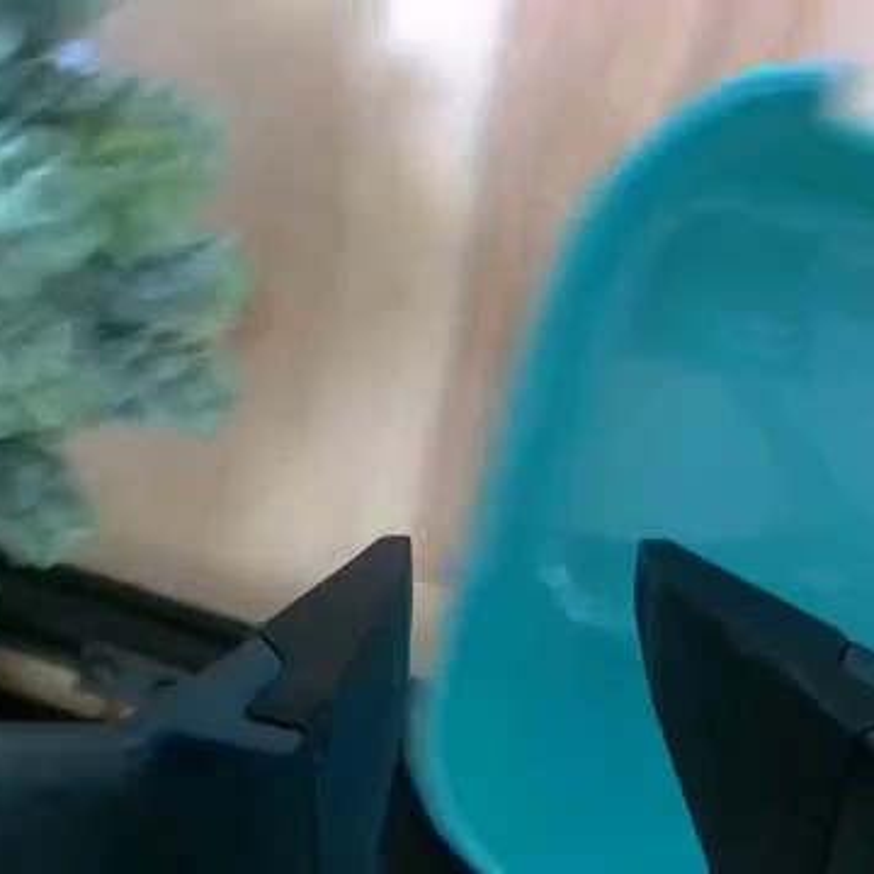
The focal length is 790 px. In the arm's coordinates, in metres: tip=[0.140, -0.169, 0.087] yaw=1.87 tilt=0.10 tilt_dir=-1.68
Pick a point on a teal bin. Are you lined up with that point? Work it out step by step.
Teal bin: at (872, 379)
Spot straight below the gripper: (531, 409)
Gap right in the picture ≈ 0.079 m
Gap up in the picture ≈ 0.010 m
Picture right, in the arm's axes = (cos(yaw), sin(yaw)) = (cos(1.87), sin(1.87)) = (-0.295, 0.956)
Picture up, in the arm's axes = (-sin(yaw), cos(yaw)) = (-0.956, -0.295)
Move = gap right × picture right + gap up × picture up = 0.079 × (-0.295, 0.956) + 0.010 × (-0.956, -0.295) = (-0.033, 0.073) m
New position = tip + move = (0.140, -0.169) + (-0.033, 0.073) = (0.107, -0.096) m
Length of the move = √((-0.033)² + 0.073²) = 0.080 m
Lined up (within 0.02 m)? 0.080 ≥ 0.02, so no
